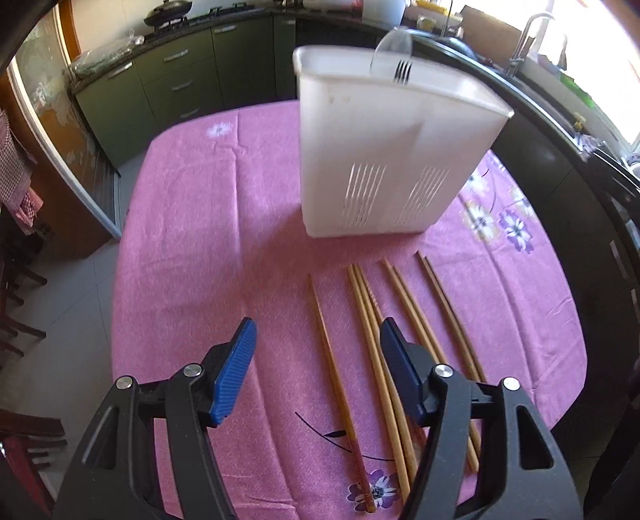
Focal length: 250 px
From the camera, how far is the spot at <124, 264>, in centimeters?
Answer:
21.1
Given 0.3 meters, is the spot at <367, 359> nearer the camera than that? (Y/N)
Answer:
Y
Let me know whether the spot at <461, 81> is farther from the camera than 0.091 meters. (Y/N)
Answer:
Y
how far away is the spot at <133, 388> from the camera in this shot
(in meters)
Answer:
0.058
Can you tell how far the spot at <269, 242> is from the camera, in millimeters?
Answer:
230
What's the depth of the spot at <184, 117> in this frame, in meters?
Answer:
1.242
